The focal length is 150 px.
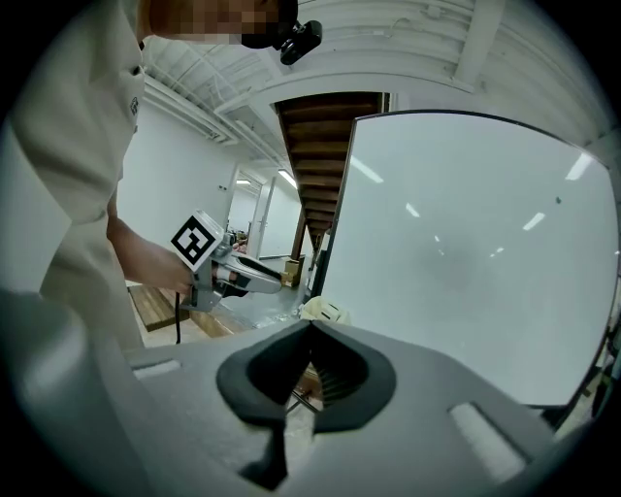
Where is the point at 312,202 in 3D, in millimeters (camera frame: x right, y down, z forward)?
(37, -884, 2749)

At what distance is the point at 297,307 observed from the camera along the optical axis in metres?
1.781

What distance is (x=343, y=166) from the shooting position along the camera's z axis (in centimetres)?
189.7

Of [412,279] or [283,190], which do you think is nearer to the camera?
[412,279]

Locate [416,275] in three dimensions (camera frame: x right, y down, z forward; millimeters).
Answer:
(287, 73, 345)

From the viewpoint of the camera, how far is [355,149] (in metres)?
0.483

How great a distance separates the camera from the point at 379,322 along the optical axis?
1.279 feet

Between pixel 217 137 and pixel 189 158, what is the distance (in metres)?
0.586

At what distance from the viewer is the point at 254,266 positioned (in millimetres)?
278

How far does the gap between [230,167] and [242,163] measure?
31.6 centimetres

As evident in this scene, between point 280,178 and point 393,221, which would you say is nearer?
point 393,221

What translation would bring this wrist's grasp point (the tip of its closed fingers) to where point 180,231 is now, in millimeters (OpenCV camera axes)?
(-173, -76, 57)

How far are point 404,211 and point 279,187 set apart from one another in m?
3.898

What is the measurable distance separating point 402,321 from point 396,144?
561 mm

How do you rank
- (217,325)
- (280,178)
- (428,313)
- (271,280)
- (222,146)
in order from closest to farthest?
(271,280)
(428,313)
(217,325)
(222,146)
(280,178)

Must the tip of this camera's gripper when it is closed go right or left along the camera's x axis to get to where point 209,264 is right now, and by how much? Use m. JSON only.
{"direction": "left", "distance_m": 0.138}

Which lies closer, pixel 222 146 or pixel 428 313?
pixel 428 313

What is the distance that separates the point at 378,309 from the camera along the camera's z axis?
39.8 centimetres

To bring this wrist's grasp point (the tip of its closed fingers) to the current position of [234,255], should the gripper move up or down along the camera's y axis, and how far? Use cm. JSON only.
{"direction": "up", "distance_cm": 3.9}

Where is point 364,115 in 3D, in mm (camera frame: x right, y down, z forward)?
(612, -1530, 1284)

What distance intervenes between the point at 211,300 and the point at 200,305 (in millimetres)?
21

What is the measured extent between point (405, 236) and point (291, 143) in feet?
7.160

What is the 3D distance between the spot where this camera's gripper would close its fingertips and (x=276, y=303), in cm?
182.9

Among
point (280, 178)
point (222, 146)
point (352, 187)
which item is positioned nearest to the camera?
point (352, 187)

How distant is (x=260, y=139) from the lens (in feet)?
6.559

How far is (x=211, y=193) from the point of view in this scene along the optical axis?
2219 millimetres

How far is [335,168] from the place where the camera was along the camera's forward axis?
193.9 centimetres
